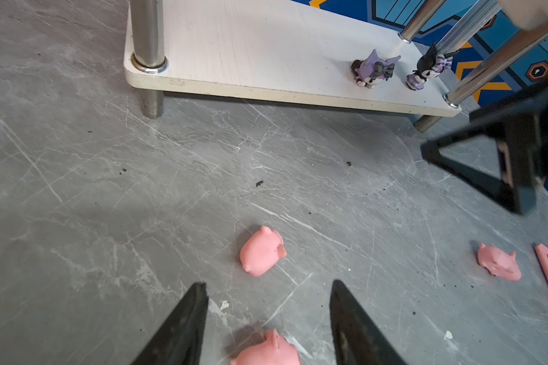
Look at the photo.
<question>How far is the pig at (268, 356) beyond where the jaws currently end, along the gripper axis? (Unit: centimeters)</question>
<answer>About 3.3 cm.</answer>
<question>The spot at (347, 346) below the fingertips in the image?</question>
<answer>Yes.</answer>
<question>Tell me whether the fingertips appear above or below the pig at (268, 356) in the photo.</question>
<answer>Above.</answer>
